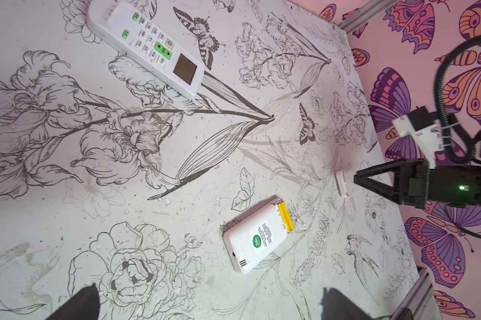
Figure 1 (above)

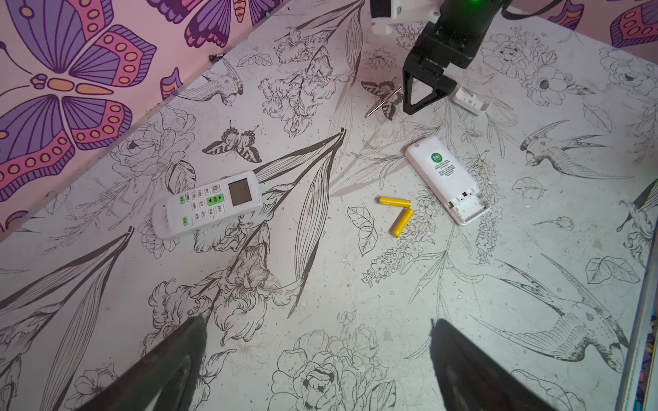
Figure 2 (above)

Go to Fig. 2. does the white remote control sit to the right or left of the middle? right
